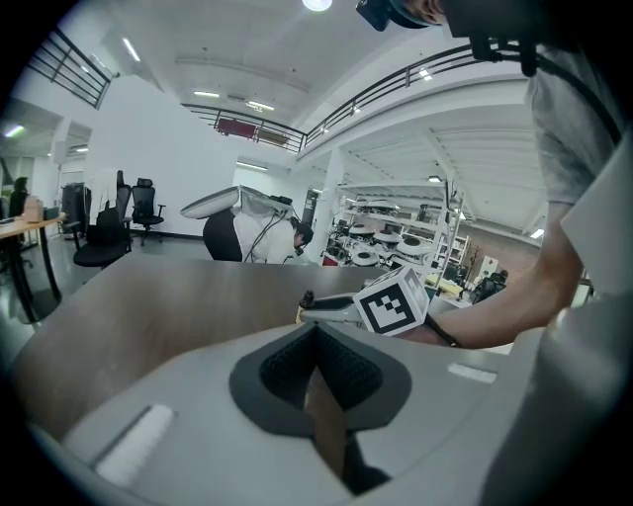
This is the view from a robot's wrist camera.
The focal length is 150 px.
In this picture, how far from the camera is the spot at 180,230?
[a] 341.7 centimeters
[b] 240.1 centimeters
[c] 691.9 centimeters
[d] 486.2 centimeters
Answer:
[b] 240.1 centimeters
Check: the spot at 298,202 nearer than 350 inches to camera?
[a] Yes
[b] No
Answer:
[a] Yes
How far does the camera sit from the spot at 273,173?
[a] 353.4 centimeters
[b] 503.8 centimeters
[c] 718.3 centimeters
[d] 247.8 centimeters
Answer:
[b] 503.8 centimeters
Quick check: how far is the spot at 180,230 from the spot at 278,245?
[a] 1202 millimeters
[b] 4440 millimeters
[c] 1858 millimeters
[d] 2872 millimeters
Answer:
[d] 2872 millimeters
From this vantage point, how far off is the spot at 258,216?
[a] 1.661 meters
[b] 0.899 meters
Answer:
[b] 0.899 meters
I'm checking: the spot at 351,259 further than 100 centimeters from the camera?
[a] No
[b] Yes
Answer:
[b] Yes
